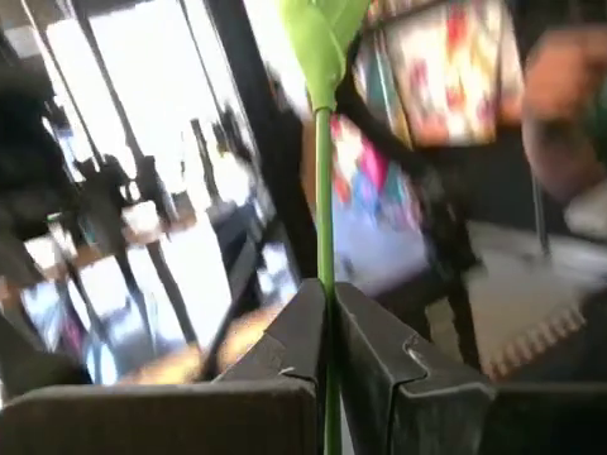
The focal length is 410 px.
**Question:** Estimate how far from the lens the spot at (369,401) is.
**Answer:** 0.071m.

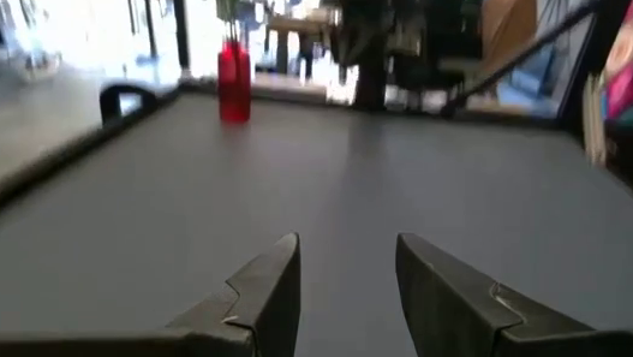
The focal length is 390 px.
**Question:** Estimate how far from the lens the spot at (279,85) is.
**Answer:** 0.834m.

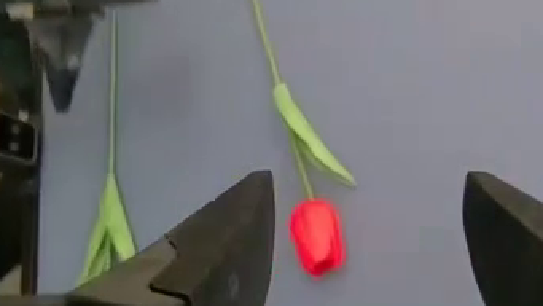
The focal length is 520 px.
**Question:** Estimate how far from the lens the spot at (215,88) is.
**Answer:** 0.436m.

